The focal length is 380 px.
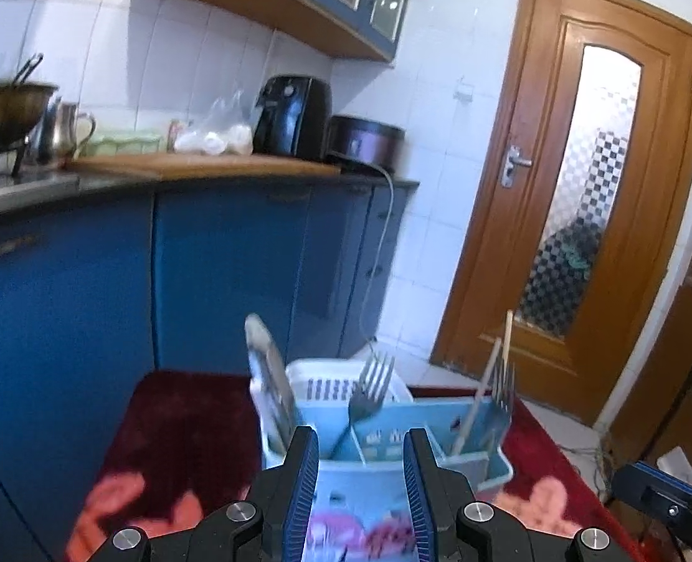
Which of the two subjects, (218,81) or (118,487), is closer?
(118,487)

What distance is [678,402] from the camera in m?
0.421

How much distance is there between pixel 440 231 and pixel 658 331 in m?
1.044

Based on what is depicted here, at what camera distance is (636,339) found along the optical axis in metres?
1.291

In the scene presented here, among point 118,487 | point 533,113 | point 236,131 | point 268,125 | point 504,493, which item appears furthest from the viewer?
point 533,113

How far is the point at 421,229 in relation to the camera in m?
1.665

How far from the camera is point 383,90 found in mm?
1594

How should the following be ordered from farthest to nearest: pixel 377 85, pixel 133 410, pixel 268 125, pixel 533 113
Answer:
pixel 377 85 → pixel 533 113 → pixel 268 125 → pixel 133 410

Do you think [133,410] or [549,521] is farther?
[133,410]

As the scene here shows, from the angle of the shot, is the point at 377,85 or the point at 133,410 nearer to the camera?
the point at 133,410

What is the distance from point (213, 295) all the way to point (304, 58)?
122.7cm

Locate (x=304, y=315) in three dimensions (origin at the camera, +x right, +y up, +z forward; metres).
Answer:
(-0.124, -0.103, 1.155)

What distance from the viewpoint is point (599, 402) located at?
1408 millimetres

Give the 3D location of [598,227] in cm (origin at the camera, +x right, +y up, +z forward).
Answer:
(101.6, 25.7, 131.5)

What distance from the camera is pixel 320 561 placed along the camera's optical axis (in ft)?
0.755

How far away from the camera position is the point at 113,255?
516 mm

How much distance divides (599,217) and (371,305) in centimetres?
105.4

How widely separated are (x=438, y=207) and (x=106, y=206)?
1.368 metres

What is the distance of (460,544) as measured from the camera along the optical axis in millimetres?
62

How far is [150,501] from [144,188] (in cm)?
44.7

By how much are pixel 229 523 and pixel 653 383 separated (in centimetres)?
157.6

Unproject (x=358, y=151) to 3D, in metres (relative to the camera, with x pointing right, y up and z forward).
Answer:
(0.043, 0.497, 1.417)

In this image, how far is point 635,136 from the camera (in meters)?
1.148
